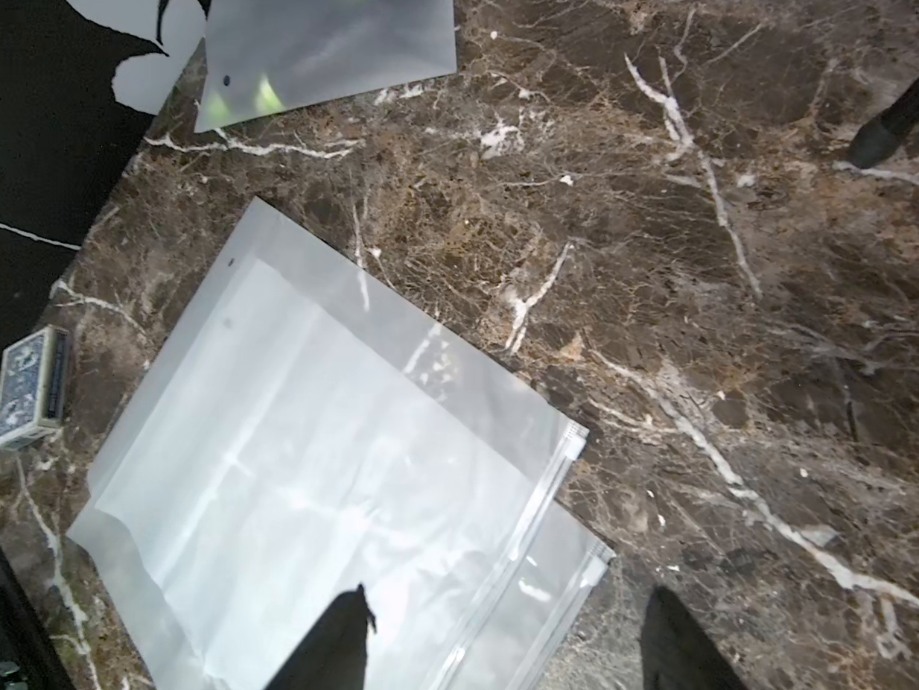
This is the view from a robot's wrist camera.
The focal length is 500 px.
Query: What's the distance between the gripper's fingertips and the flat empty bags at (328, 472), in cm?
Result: 24.9 cm.
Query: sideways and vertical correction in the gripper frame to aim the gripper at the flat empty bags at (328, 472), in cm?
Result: 10.7 cm left, 13.0 cm down.
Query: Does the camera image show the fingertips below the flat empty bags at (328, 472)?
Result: Yes.
